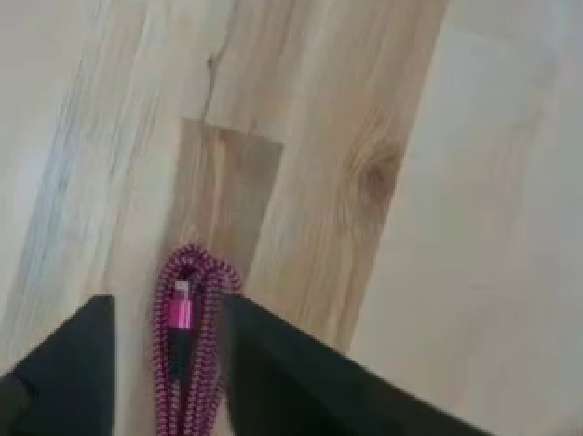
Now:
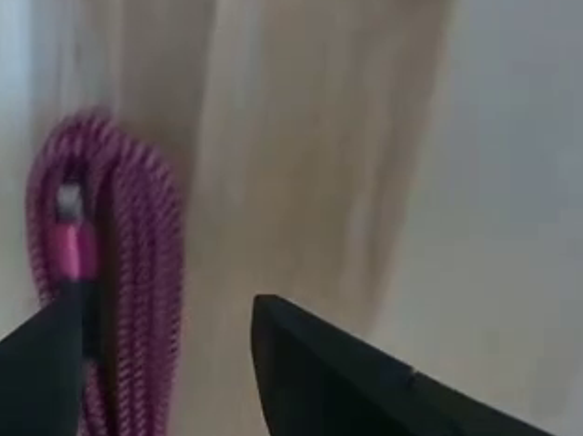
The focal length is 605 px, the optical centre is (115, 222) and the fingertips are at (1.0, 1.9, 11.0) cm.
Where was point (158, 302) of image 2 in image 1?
[219, 350]
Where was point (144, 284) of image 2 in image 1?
[214, 340]
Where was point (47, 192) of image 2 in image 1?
[168, 284]
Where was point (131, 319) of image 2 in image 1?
[203, 359]
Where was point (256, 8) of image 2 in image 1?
[287, 210]
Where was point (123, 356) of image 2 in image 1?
[195, 381]
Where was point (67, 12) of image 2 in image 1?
[191, 198]
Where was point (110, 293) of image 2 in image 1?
[196, 343]
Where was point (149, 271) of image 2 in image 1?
[218, 332]
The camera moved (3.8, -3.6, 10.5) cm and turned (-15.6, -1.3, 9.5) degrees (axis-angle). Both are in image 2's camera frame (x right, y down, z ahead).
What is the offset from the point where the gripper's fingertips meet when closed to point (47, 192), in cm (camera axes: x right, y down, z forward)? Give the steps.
Same point in image 1: (168, 284)
Lens distortion: small
Without the rotation = (168, 284) rotated by (15.6, 1.3, -9.5) degrees = (178, 108)
Shift in x = 178 - 47 = 131 px
Pixels from centre = 178 - 115 = 63 px
Depth = (focal length * move right - pixels from centre * move ahead) / shift = (605 * 3.8 - 63 * 10.5) / 131 = (2299 - 661.5) / 131 = 1637.5 / 131 = 12.5 cm
Right of the camera = (x - centre x) * depth / focal length = (47 - 115) * 12.5 / 605 = -1.4 cm
Down from the camera = (y - centre y) * depth / focal length = (192 - 222) * 12.5 / 605 = -0.6 cm
From the fingertips = (right, down, depth) - fingertips = (-1.4, -0.6, 12.5) - (1.0, 1.9, 11.0) = (-2.4, -2.5, 1.5) cm
Between the fingers? no
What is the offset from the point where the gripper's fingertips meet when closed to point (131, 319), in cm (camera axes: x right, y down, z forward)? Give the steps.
Same point in image 1: (203, 359)
Lens distortion: small
Without the rotation = (203, 359) rotated by (15.6, 1.3, -9.5) degrees = (223, 176)
Shift in y = 176 - 319 = -143 px
Pixels from centre = 176 - 222 = -46 px
Depth = (focal length * move down - pixels from centre * move ahead) / shift = (605 * (-3.6) - (-46) * 10.5) / (-143) = (-2178 - (-483)) / (-143) = -1695 / (-143) = 11.9 cm
Right of the camera = (x - centre x) * depth / focal length = (131 - 115) * 11.9 / 605 = 0.3 cm
Down from the camera = (y - centre y) * depth / focal length = (319 - 222) * 11.9 / 605 = 1.9 cm
From the fingertips = (right, down, depth) - fingertips = (0.3, 1.9, 11.9) - (1.0, 1.9, 11.0) = (-0.7, 0.0, 0.9) cm
Between the fingers? maybe
